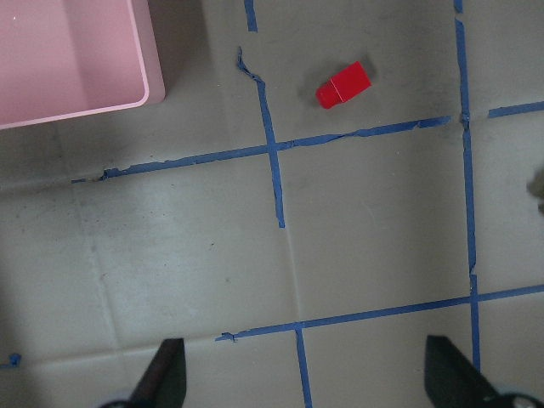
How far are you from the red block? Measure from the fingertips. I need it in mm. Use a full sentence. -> The red block lies roughly 343 millimetres from the fingertips.
